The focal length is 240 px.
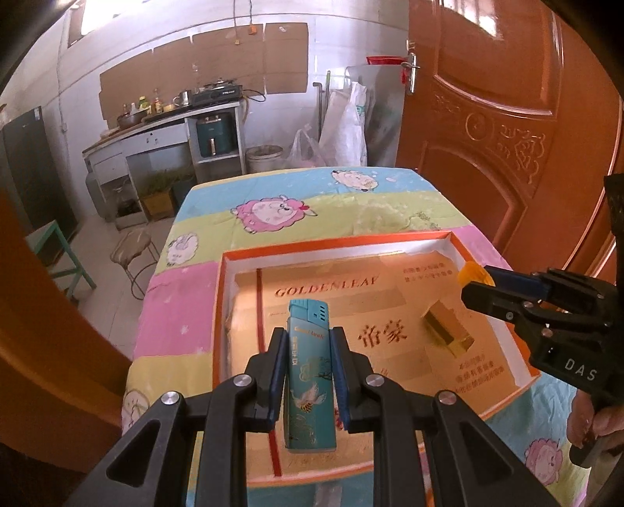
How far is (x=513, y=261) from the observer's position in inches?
19.05

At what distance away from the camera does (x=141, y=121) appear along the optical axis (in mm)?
1010

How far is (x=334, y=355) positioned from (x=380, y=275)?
18.4 centimetres

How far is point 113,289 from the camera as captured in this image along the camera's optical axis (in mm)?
1084

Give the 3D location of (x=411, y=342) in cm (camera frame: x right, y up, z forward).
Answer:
(9.8, -6.7, 20.9)

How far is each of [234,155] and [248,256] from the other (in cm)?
144.8

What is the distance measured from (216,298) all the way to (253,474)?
0.520ft

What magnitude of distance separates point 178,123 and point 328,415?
1652 mm

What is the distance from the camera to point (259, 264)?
0.274m

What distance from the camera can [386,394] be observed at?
7.1 centimetres

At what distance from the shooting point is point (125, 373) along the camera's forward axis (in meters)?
0.178

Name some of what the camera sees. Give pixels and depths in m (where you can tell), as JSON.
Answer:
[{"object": "orange cap", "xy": [474, 273], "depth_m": 0.140}, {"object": "sheep-pattern cloth", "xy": [296, 194], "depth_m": 0.416}, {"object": "stool", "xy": [132, 250], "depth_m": 0.908}, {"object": "gold rectangular block", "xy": [449, 329], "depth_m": 0.198}, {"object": "orange wooden door", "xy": [506, 116]}, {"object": "teal lighter", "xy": [310, 374], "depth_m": 0.109}]

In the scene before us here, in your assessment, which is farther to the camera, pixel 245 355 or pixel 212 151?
pixel 212 151

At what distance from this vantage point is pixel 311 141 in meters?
1.129

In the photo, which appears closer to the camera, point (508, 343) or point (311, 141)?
point (508, 343)

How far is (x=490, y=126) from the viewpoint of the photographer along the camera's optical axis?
1.411 ft

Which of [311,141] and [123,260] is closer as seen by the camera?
[123,260]

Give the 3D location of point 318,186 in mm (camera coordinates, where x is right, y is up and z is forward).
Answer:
(17, 164, 438)
